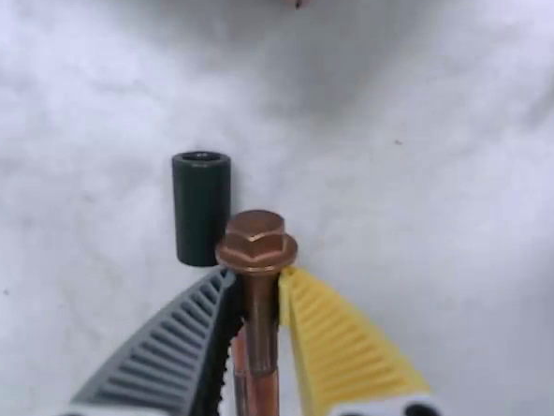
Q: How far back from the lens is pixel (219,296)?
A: 10.8 centimetres
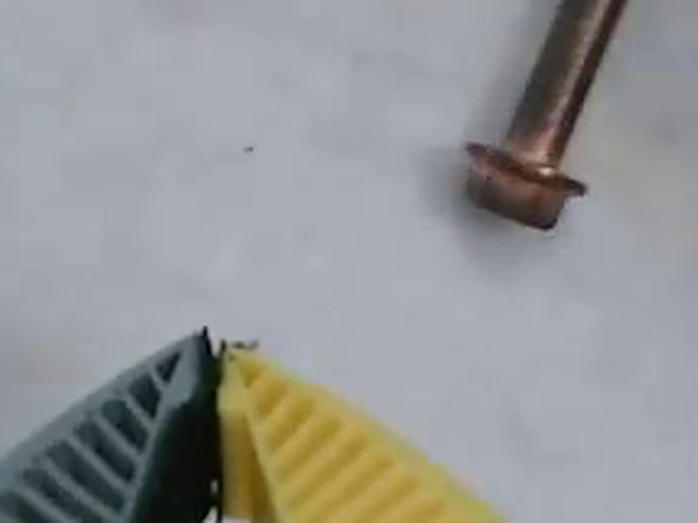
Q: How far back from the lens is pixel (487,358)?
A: 19.5 centimetres
